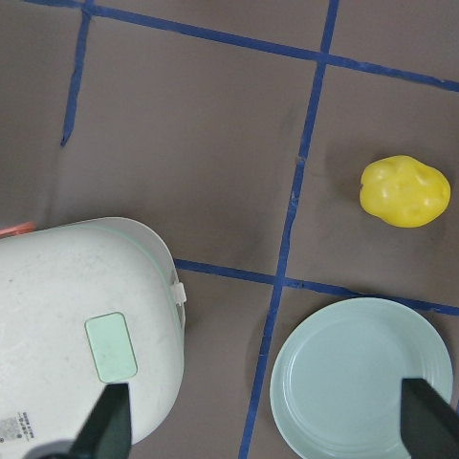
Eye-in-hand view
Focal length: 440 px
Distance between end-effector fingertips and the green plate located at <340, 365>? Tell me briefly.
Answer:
Estimated at 0.359 m.
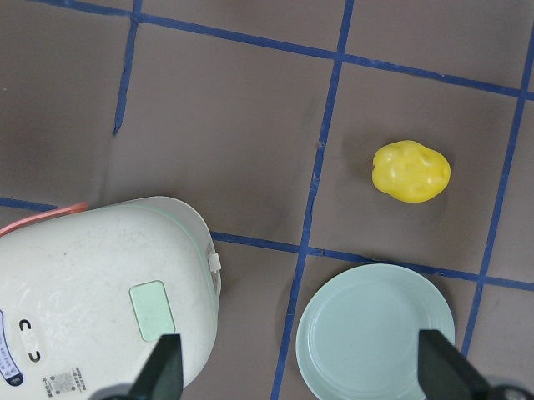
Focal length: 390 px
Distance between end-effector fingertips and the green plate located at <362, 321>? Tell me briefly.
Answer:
Estimated at 0.361 m.
